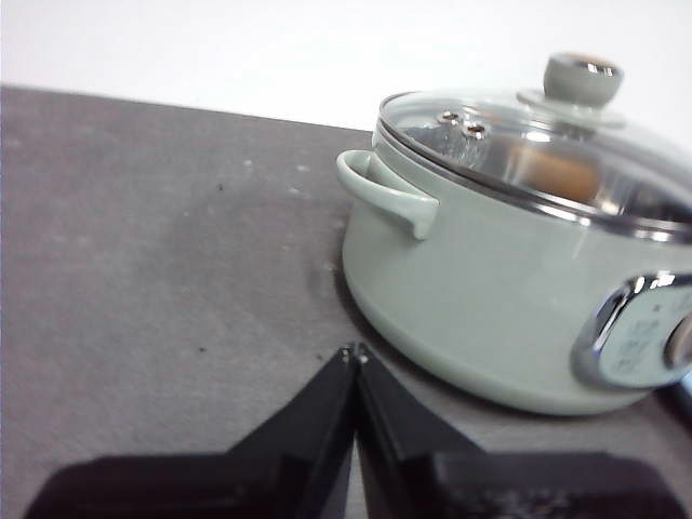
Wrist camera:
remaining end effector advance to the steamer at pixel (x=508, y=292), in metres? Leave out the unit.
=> 0.108
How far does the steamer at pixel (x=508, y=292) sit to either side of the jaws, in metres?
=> right by 0.077
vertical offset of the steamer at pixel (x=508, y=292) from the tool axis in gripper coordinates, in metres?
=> down by 0.029
